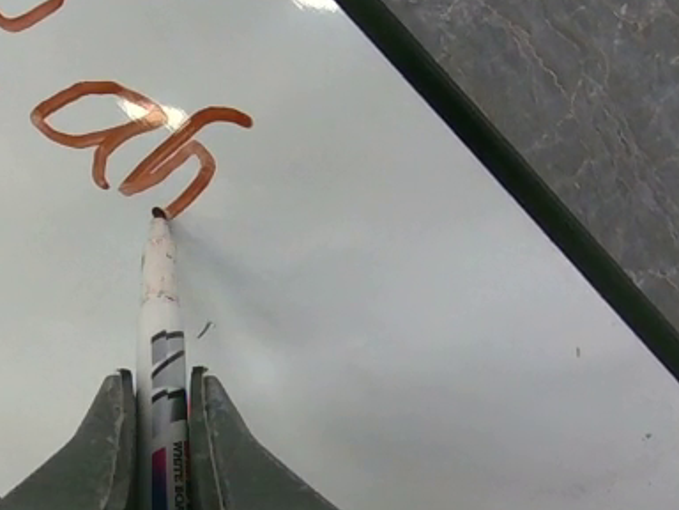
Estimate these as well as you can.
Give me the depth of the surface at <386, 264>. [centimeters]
Depth: 17.6 centimeters.
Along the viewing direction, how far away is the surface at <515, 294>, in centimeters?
It's roughly 17.3 centimeters from the lens.
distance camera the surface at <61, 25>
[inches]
The depth is 6.5 inches.
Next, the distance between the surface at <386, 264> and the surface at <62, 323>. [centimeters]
Approximately 9.4 centimeters.
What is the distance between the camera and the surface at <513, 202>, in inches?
The surface at <513, 202> sits about 6.4 inches away.
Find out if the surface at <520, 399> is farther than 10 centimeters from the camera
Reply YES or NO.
YES
